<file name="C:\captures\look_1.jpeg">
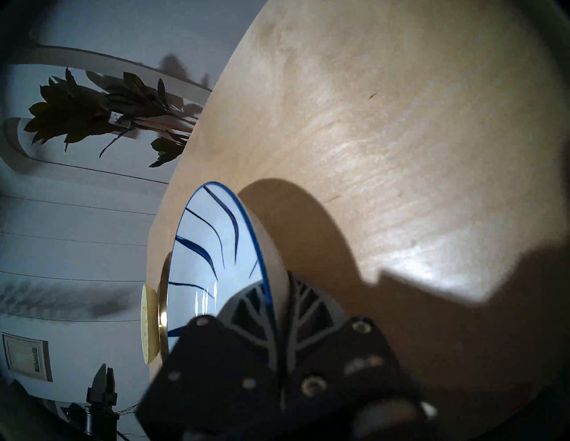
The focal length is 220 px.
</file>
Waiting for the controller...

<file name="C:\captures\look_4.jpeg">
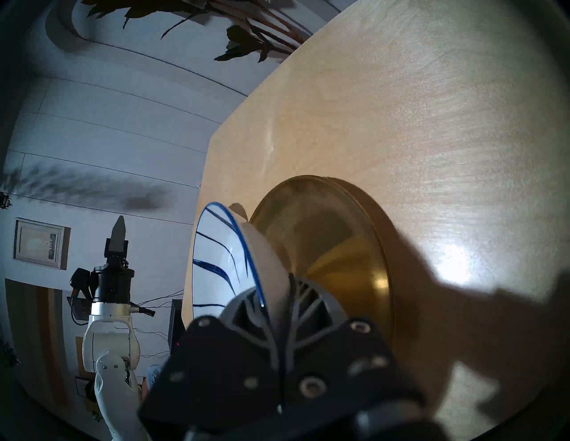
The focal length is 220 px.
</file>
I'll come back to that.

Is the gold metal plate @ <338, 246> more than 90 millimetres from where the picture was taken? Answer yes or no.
Yes

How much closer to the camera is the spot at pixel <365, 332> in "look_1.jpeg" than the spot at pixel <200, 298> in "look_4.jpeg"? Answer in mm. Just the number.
133

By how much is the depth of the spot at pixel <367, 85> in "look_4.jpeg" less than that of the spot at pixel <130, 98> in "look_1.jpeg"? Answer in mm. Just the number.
949

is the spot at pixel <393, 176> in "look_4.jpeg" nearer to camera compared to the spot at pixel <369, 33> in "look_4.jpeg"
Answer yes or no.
Yes

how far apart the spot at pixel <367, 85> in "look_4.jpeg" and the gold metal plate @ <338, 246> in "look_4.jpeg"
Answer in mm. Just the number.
139

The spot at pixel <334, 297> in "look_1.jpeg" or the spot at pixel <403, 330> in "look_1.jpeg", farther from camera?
spot at pixel <334, 297> in "look_1.jpeg"

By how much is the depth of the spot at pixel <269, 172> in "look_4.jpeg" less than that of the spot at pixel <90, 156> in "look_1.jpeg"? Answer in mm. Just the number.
1436

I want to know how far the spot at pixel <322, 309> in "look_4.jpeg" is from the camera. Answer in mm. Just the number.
86

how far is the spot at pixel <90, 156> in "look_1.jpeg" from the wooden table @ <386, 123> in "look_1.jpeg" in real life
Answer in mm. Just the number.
2530

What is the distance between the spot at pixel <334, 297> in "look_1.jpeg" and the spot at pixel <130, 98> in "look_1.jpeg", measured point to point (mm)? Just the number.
1573

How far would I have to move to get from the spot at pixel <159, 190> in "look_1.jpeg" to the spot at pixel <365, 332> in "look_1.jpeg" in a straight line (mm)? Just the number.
2616

